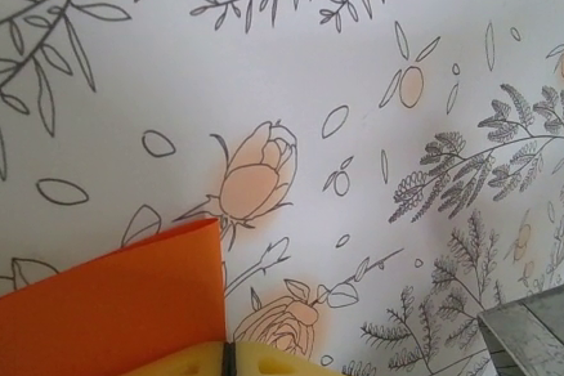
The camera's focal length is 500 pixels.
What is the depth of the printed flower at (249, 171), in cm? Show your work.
Physical size ≈ 2.2 cm
Edges: (222, 236), (271, 122)
Size in pixels = √((271 − 222)² + (236 − 122)²) = 124 px
Depth = focal length × physical size ÷ size in pixels = 500 × 2.2 ÷ 124 = 8.9 cm
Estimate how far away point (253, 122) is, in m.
0.085
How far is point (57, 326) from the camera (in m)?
0.071
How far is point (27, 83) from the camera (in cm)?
6.1
